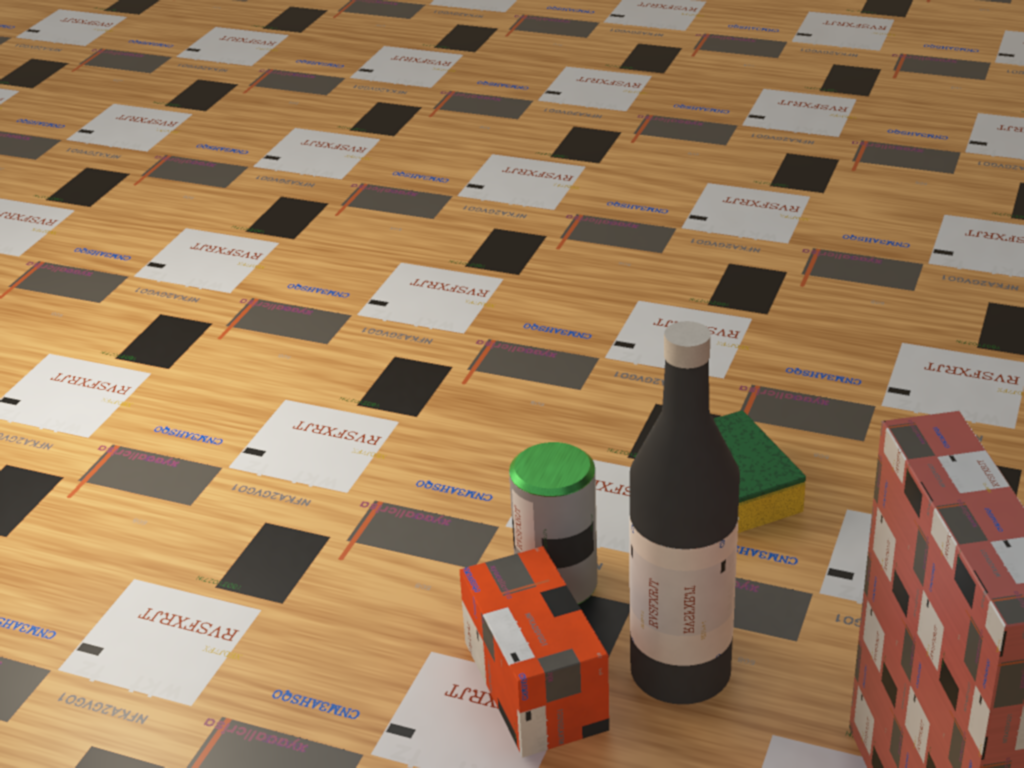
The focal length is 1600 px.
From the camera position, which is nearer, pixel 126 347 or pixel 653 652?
pixel 653 652

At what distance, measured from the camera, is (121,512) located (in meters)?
1.39

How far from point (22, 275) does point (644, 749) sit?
0.94m

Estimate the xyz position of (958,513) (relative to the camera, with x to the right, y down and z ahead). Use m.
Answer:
(0.256, 0.074, 0.917)

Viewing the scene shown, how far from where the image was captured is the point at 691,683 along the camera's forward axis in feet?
3.82

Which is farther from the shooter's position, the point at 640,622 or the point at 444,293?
the point at 444,293

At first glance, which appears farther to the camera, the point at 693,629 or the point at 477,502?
the point at 477,502

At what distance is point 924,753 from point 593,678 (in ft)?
0.78

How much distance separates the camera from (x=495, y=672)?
1.16 meters

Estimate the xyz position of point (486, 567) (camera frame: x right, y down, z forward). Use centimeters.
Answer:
(-1.9, 13.7, 119.5)

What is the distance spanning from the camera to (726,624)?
3.774ft

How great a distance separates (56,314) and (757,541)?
789mm

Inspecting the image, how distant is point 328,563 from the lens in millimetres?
1324

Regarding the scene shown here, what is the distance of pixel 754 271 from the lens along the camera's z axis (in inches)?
65.98

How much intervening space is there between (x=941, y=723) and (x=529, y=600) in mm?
324

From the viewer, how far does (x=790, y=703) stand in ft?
3.85

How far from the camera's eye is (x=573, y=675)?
1113 mm
